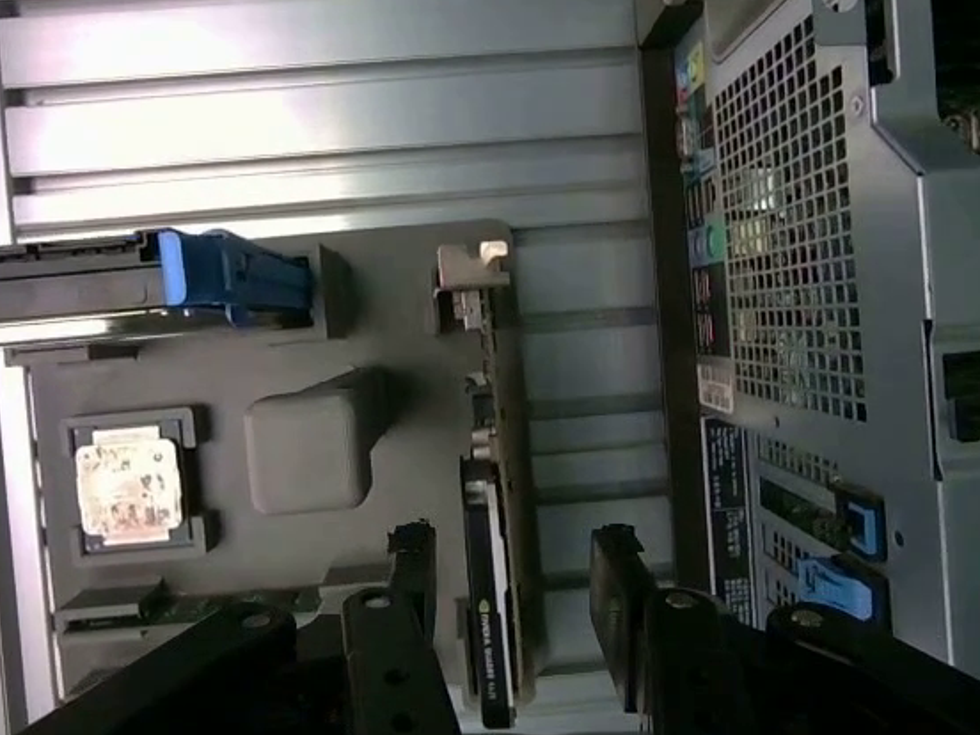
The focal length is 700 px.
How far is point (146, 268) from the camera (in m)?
0.162
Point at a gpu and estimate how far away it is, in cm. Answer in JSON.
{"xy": [492, 556], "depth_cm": 23.9}
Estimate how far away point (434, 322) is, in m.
0.277
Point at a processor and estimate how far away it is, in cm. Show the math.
Position in the image: (128, 489)
Opposite edges: (124, 429), (134, 544)
Size in pixels = sqrt((134 - 124)^2 + (544 - 429)^2) = 115 px
Real size: about 4.9 cm
Distance = focal length * real size / size in pixels = 700 * 4.9 / 115 = 29.8 cm
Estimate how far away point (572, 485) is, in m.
0.323
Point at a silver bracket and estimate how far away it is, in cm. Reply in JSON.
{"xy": [473, 263], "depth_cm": 19.3}
